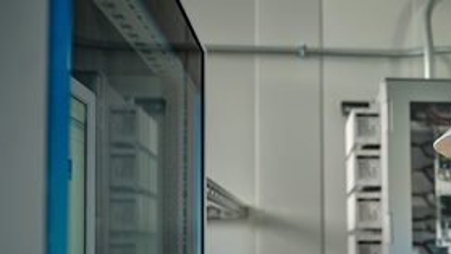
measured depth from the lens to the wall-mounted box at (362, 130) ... 2.21 m
